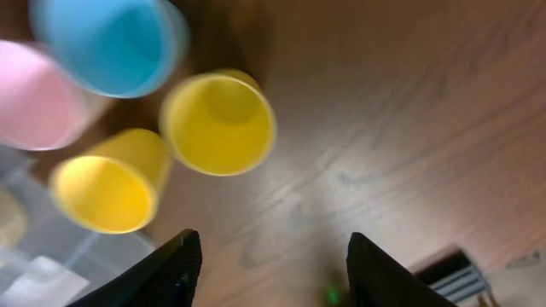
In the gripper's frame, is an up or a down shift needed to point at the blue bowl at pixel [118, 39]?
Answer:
Up
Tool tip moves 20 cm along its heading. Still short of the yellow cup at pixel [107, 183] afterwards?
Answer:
No
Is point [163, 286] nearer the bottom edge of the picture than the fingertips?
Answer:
Yes
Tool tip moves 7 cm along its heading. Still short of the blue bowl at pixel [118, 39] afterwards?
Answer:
Yes
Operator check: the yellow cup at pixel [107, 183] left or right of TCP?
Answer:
left
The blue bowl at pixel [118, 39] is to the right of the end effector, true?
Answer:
No
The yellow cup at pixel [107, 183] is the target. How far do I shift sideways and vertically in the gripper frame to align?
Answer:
14.6 cm left and 5.6 cm down
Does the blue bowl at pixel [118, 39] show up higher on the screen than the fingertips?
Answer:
Yes
